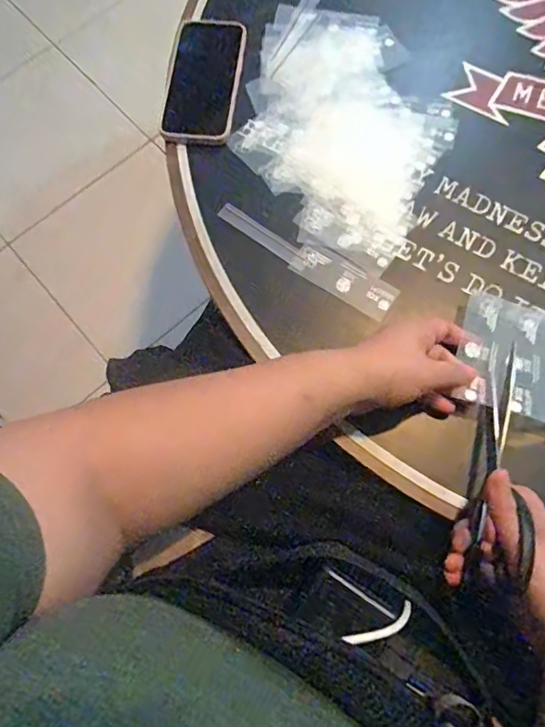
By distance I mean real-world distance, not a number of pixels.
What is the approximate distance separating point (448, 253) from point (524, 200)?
3.80 inches

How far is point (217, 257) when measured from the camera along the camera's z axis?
1.673ft

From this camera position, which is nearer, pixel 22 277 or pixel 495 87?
pixel 495 87

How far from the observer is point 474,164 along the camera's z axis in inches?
20.99

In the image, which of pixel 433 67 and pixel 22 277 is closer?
pixel 433 67

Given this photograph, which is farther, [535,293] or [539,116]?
[539,116]

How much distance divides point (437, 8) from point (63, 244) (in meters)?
0.88

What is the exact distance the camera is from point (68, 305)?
3.740 feet

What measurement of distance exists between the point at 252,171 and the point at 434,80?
0.22 m

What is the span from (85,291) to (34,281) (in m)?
0.11

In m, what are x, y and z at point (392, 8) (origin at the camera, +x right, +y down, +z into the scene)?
(0.136, -0.403, 0.598)

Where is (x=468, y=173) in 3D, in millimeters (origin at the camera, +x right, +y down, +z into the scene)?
(197, -191, 531)

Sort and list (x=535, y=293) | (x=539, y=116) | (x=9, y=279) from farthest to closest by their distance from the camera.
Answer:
1. (x=9, y=279)
2. (x=539, y=116)
3. (x=535, y=293)

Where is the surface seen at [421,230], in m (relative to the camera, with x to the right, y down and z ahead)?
(0.146, -0.130, 0.515)

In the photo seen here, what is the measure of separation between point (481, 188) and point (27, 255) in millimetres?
989

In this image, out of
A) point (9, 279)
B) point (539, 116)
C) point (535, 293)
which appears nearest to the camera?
point (535, 293)

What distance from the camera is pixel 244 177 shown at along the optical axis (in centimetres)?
53.5

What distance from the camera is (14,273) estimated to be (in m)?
1.15

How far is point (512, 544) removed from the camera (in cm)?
34.3

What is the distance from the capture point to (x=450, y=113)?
551 millimetres

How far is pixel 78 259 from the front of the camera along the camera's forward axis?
3.826 ft

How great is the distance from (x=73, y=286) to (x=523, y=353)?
96.6cm

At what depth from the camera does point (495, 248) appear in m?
0.51
